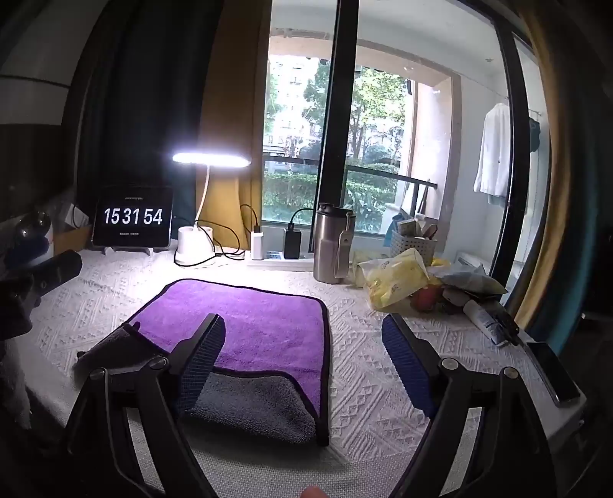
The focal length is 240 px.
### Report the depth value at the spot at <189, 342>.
8.3 cm.

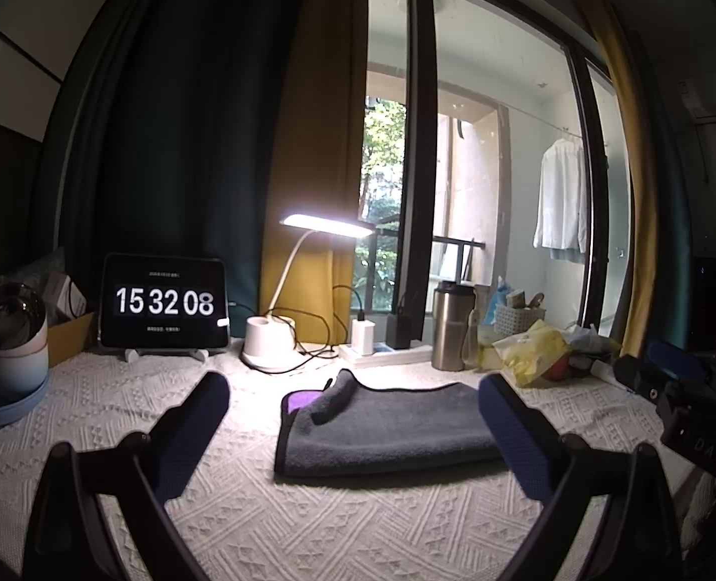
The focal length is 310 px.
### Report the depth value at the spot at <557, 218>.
166.9 cm.

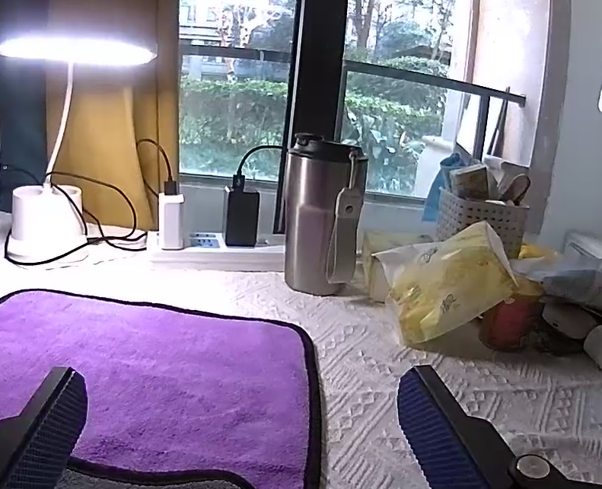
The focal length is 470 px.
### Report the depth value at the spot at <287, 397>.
32.3 cm.

